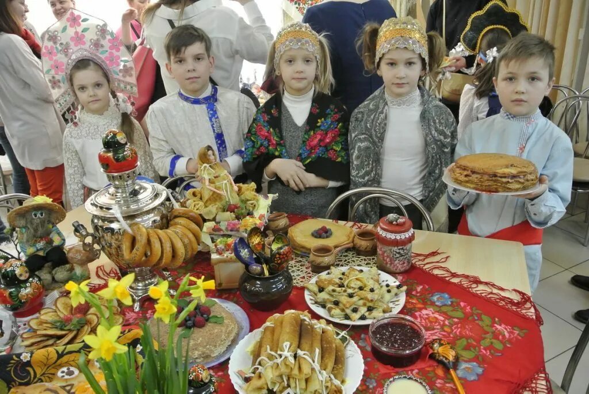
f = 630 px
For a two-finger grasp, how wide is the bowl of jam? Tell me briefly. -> Around 0.12 metres, I'd say.
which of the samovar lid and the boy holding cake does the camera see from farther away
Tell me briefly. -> Probably the boy holding cake.
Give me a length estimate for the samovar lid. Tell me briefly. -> Roughly 0.18 metres.
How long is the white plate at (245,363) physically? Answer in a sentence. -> I'd put the white plate at (245,363) at 0.26 metres.
